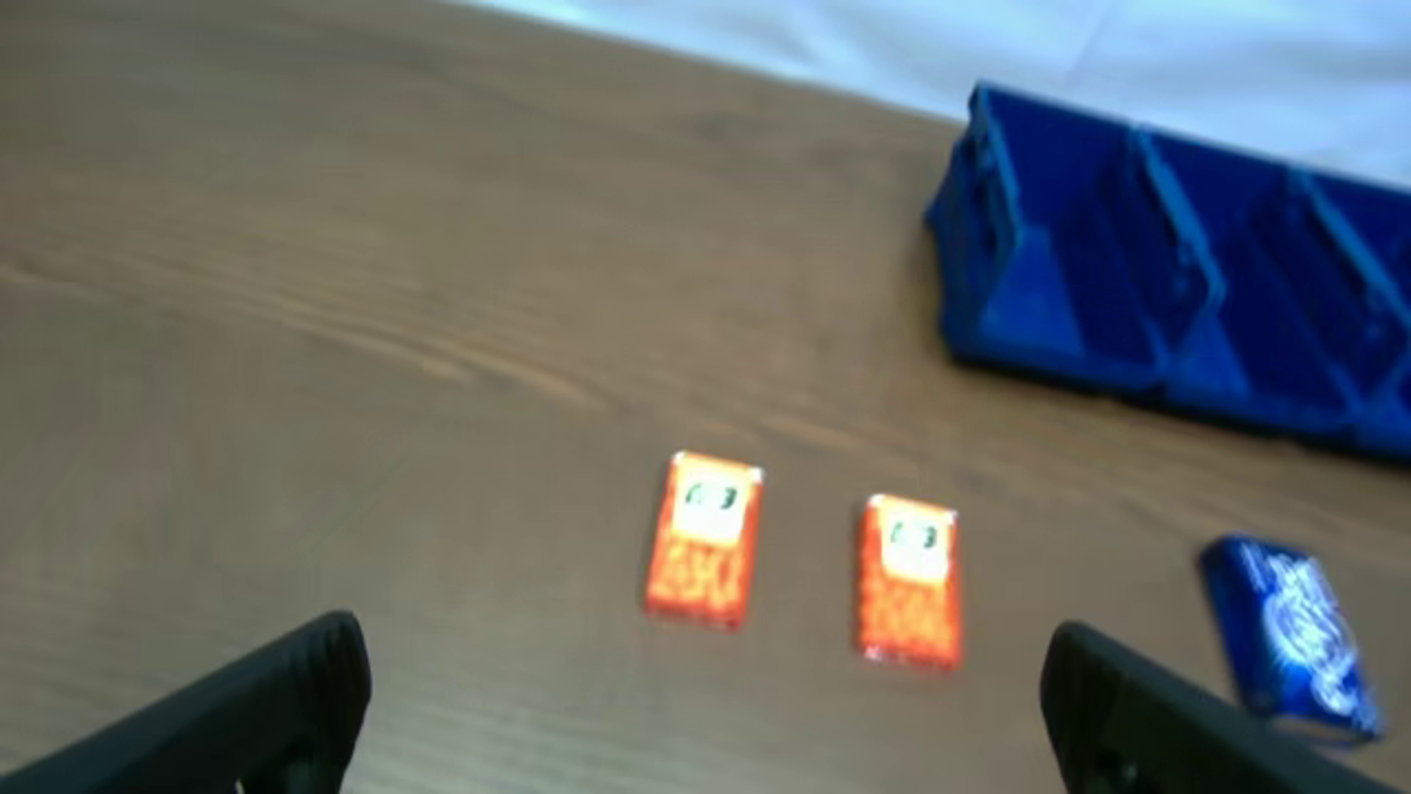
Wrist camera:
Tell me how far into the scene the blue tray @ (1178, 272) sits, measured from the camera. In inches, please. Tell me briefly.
13.3 inches, roughly.
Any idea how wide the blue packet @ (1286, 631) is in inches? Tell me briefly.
It measures about 1.8 inches.
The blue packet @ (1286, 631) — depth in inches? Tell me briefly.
10.8 inches.
